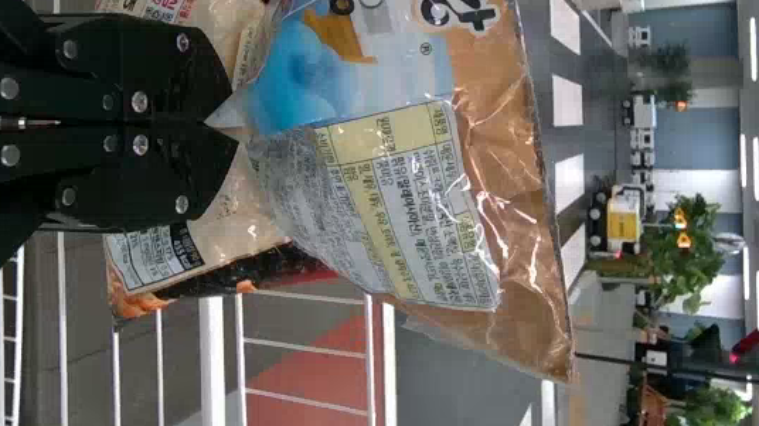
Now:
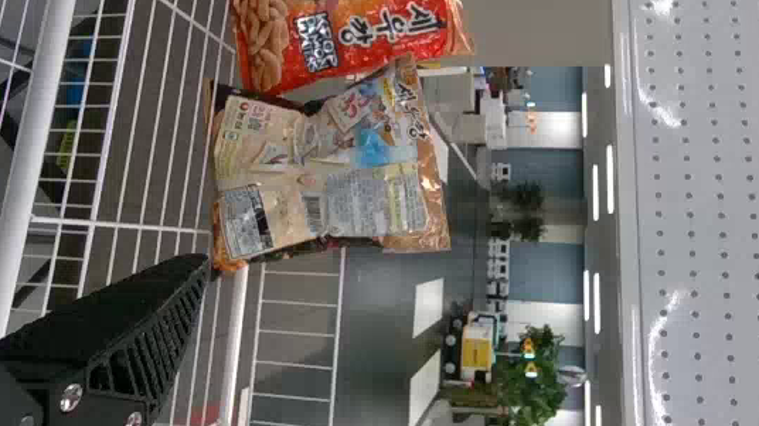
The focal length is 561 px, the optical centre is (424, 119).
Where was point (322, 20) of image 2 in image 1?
out of view
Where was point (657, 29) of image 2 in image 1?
out of view
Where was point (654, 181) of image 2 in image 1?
out of view
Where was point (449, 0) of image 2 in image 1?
out of view
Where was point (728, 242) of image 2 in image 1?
out of view
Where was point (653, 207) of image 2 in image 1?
out of view
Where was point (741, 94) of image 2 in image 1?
out of view
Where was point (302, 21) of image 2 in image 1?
out of view
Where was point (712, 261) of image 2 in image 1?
out of view
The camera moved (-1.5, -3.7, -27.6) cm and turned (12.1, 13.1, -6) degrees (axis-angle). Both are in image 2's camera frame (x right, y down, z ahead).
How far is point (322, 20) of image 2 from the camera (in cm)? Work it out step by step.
Match in image 1: out of view, so can't triangulate
Estimated depth ≈ 50.6 cm
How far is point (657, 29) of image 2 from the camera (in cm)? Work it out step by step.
Match in image 1: out of view, so can't triangulate
Estimated depth ≈ 51.0 cm
